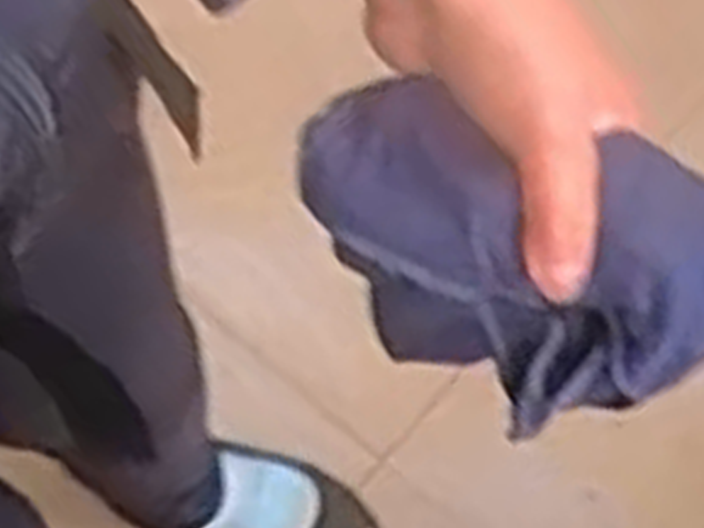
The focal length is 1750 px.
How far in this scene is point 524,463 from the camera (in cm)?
134.1

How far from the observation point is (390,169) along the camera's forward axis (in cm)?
55.1

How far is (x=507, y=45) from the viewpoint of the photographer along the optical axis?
1.726ft

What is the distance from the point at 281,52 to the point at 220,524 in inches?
14.86

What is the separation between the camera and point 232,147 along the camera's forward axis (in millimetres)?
1408

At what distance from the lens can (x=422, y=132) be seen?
0.551 m

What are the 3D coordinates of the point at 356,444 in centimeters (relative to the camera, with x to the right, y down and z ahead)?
(0.4, 14.0, 136.6)

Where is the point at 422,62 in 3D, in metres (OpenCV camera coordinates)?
(0.022, -0.064, 0.550)

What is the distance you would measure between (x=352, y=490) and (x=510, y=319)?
77.9 centimetres

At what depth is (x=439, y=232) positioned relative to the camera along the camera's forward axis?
55.0 centimetres

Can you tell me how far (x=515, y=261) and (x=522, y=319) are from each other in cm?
4.7

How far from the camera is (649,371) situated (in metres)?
0.574

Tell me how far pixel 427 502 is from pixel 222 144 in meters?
0.327

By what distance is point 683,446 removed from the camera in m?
1.337

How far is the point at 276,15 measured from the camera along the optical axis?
4.591 feet

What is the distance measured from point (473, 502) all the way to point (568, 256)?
822mm

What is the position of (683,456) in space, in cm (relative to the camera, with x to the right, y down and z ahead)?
(25.6, 14.9, 133.6)

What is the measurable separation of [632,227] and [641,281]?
18 mm
